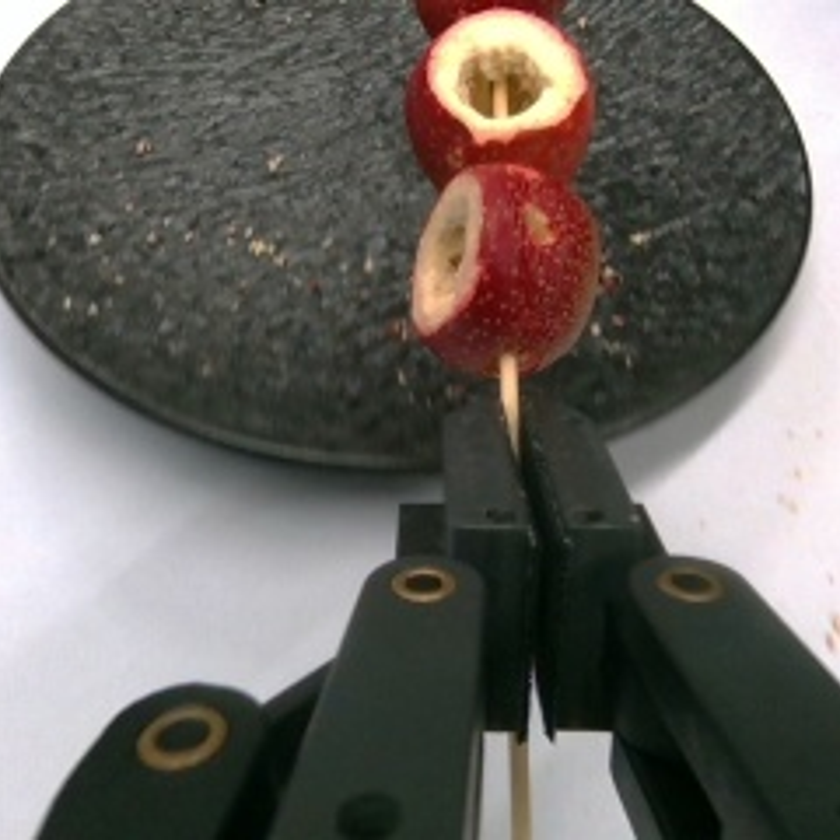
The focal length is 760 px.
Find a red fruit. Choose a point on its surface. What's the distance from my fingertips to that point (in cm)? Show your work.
Where the fingertips would meet: pixel (503, 463), depth ≈ 11.2 cm
Red fruit: pixel (502, 267), depth ≈ 8.6 cm
Ahead = object depth - fingertip depth = 8.6 - 11.2 = -2.6 cm
Right of the fingertips ≈ -0.3 cm
Down from the fingertips ≈ -2.4 cm
Distance = √(ahead² + right² + down²) = √((-2.6)² + (-0.3)² + (-2.4)²) = 3.6 cm
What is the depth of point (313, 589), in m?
0.151
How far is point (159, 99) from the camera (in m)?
0.205
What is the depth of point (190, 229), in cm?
18.4
